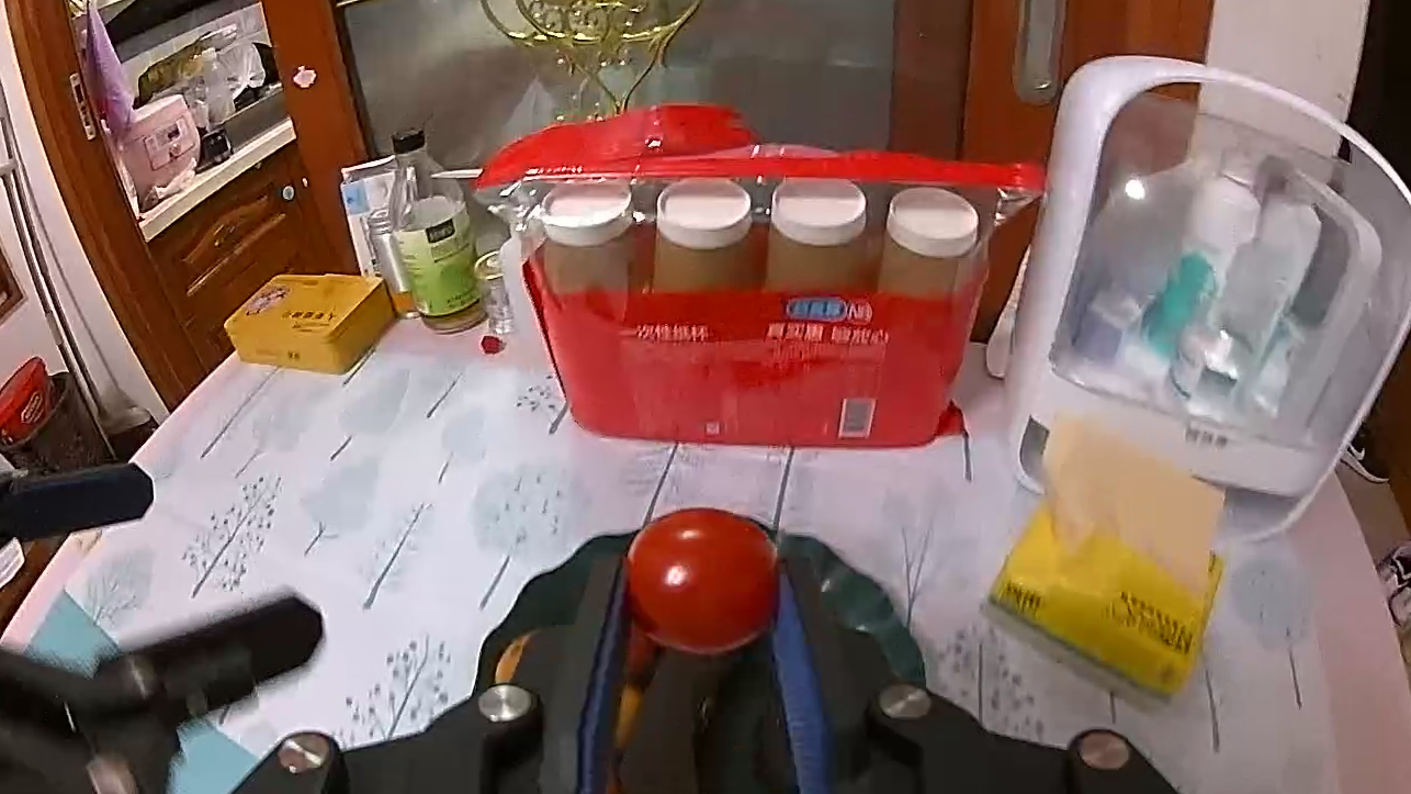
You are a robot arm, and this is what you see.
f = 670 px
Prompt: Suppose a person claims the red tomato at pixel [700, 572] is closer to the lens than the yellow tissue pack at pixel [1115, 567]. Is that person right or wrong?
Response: right

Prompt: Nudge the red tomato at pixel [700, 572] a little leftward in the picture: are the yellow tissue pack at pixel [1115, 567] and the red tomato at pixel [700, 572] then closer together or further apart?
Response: further apart

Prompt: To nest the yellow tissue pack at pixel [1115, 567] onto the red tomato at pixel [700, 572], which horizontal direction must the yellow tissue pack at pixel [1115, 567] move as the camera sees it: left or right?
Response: left

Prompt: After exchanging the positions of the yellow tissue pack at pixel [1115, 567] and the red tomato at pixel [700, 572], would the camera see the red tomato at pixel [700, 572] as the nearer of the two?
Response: no

